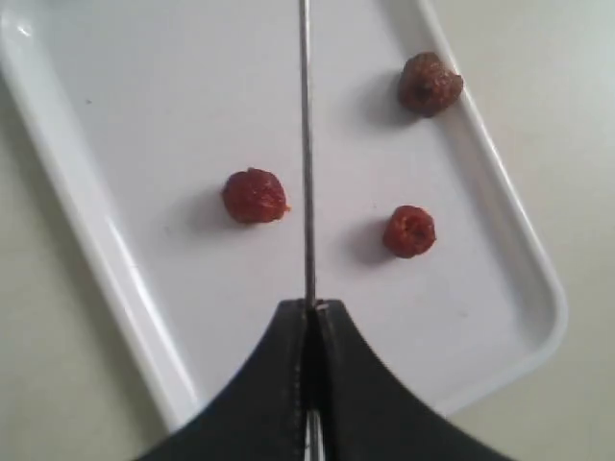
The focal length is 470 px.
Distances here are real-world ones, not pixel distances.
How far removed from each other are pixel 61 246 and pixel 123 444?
0.093 meters

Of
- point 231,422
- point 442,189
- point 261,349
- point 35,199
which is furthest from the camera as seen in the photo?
point 442,189

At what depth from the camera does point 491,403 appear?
0.776 ft

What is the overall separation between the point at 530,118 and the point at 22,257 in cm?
25.7

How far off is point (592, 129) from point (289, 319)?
8.94 inches

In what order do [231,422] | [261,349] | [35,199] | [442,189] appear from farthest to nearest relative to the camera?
[442,189], [35,199], [261,349], [231,422]

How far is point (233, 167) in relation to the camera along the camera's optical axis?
226 millimetres

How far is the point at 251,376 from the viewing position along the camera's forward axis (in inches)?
3.19

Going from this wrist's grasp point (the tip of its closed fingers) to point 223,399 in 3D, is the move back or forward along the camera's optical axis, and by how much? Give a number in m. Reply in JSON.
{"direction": "back", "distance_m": 0.045}

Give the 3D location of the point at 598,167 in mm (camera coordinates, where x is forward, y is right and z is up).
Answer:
(253, 155, 22)

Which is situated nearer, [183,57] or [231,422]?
[231,422]

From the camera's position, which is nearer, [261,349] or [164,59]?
[261,349]

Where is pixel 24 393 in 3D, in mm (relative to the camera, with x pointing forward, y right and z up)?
(211, -124, -82)

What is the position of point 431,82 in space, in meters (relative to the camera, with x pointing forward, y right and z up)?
(0.220, 0.059, 0.059)

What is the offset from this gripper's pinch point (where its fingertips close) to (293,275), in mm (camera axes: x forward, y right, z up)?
(107, -7, 0)

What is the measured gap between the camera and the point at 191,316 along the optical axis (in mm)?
220

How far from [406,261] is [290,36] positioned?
0.125 m

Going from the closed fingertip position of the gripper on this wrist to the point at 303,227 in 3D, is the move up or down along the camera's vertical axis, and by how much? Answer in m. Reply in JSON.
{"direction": "up", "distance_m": 0.023}

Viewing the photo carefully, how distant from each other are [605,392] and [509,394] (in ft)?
0.170

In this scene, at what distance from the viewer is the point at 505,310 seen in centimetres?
23.9

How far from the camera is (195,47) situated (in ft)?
0.743

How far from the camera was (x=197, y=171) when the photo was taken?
8.80 inches

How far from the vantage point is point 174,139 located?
223 mm

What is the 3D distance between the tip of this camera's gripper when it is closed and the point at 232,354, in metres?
0.113

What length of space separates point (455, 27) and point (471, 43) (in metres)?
0.012

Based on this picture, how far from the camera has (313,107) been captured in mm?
234

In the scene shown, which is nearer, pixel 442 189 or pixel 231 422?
pixel 231 422
